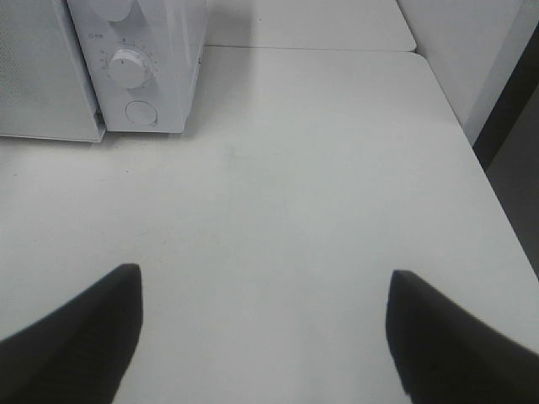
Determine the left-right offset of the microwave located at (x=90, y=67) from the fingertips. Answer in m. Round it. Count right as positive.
-0.18
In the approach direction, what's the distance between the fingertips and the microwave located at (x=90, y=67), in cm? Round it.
36
